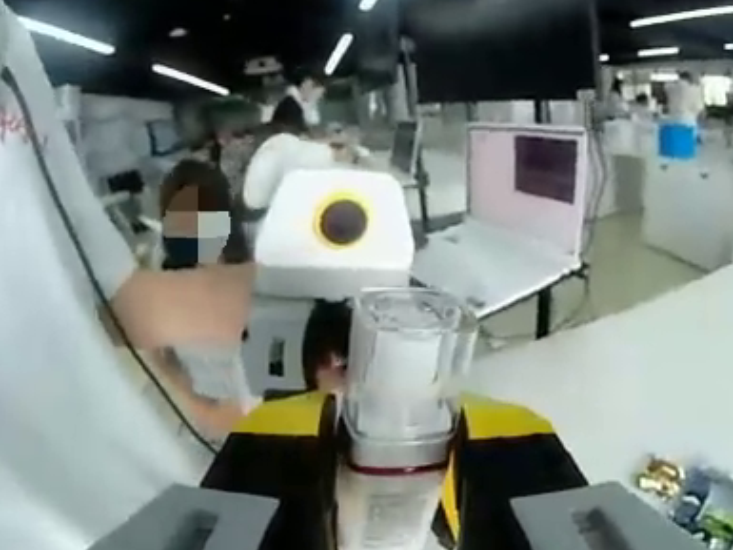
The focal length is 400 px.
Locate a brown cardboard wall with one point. Not in frame.
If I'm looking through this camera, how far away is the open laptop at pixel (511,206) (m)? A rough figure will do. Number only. 0.8
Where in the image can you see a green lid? Not in this picture.
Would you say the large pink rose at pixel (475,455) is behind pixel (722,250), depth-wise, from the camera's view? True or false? Not visible.
